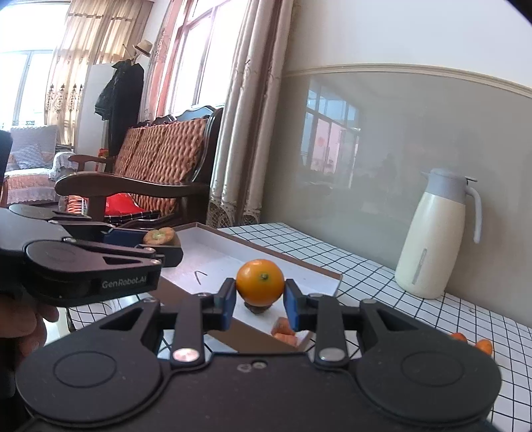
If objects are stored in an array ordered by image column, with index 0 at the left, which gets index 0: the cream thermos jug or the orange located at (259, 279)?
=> the orange
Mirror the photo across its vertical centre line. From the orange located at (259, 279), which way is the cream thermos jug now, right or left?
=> left
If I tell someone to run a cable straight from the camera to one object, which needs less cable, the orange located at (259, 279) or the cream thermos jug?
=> the orange
